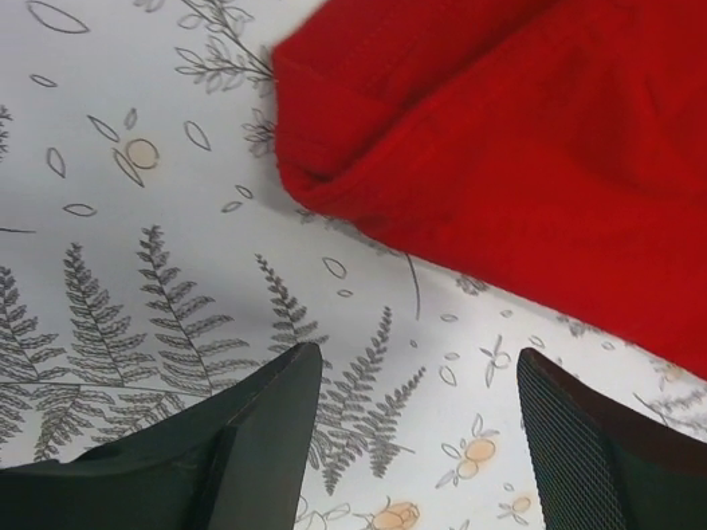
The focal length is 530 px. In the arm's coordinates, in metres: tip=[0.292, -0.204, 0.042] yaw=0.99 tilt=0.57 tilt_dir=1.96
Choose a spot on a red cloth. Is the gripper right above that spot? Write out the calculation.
Red cloth: at (624, 144)
Spot straight below the gripper: (387, 320)
Error right in the picture: about 0.074 m
Error up in the picture: about 0.055 m
Picture right, in the arm's axes = (cos(yaw), sin(yaw)) = (cos(0.99), sin(0.99)) = (0.549, 0.836)
Picture up, in the arm's axes = (-sin(yaw), cos(yaw)) = (-0.836, 0.549)
Move = error right * picture right + error up * picture up = 0.074 * (0.549, 0.836) + 0.055 * (-0.836, 0.549) = (-0.005, 0.092) m
Goal = tip + move = (0.292, -0.204) + (-0.005, 0.092) = (0.287, -0.112) m
Length of the move = sqrt((-0.005)^2 + 0.092^2) = 0.092 m
Lined up (within 0.02 m)? 0.092 >= 0.02, so no
